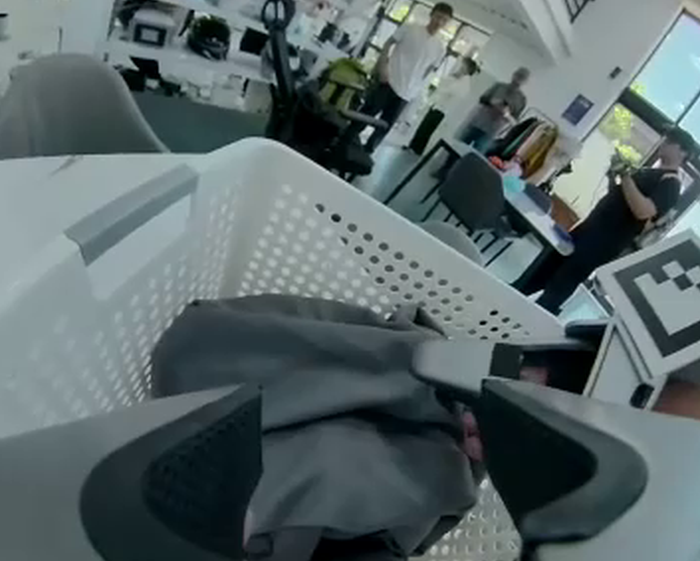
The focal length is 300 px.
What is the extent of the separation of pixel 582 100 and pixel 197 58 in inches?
190.34

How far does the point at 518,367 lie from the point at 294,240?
216 mm

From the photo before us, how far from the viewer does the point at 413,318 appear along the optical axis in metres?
0.300

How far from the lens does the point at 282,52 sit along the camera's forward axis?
3.424 feet

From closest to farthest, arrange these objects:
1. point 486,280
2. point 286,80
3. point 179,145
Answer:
point 486,280 < point 286,80 < point 179,145

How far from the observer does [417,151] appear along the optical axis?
3.820m

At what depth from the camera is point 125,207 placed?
0.427 ft

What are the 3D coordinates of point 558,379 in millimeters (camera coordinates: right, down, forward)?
(106, 55, 134)

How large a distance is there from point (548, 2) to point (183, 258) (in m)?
4.629

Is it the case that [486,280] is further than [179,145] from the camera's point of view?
No

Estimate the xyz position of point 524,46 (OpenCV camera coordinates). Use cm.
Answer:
(277.2, -368.0, 341.7)

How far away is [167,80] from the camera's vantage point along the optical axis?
75.69 inches

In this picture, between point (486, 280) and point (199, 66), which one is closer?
point (486, 280)

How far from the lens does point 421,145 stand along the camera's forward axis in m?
3.775

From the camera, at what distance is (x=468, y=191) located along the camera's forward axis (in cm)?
173.8

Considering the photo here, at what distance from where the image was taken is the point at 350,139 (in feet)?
4.374

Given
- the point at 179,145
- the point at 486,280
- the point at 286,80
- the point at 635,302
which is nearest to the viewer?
the point at 635,302

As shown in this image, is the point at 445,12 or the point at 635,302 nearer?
the point at 635,302

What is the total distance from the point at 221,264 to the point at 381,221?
0.516ft

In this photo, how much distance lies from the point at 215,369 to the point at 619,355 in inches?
9.27

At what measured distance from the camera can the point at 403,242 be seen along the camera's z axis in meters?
0.264

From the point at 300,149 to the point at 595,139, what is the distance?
172.12 inches

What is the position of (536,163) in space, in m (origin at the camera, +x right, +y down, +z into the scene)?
(2.501, -1.519, 3.365)
